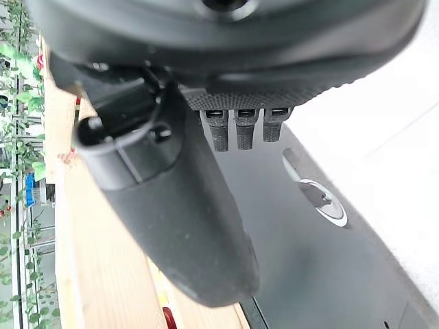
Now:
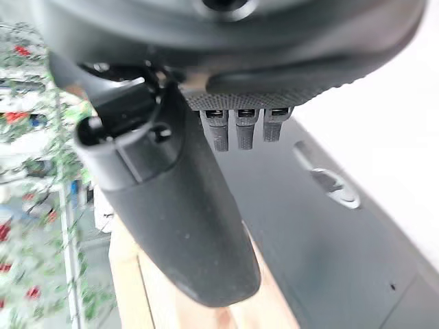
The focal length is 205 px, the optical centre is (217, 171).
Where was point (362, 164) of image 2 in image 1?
[352, 178]
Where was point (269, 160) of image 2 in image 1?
[252, 170]
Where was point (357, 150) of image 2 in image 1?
[347, 162]
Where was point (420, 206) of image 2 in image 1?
[414, 228]
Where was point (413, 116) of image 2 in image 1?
[410, 129]
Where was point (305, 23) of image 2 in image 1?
on the gripper
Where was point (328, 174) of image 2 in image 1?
[315, 186]
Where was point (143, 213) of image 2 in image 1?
on the gripper
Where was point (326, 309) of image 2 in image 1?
out of view
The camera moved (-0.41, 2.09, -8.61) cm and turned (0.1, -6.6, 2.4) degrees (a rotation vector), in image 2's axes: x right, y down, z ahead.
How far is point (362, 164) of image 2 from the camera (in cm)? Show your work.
Same point in image 1: (352, 178)
Lens distortion: small
With the camera's turn undone = (352, 178) rotated by (-0.1, 6.6, -2.4) degrees = (389, 172)
Parallax in x = 389 - 362 = 27 px
Pixels from centre = 389 - 217 = 172 px
Depth = (focal length · move right - pixels from centre · move ahead) / parallax = (205 · (-0.41) - 172 · (-8.61)) / 27 = (-84.05 - (-1480.92)) / 27 = 1396.87 / 27 = 51.7 cm
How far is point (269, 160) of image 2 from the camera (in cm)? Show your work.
Same point in image 1: (252, 170)
Lens distortion: small
With the camera's turn undone = (252, 170) rotated by (-0.1, 6.6, -2.4) degrees = (277, 168)
Parallax in x = 277 - 269 = 8 px, too small to triangulate
Estimated depth ≈ 52.3 cm
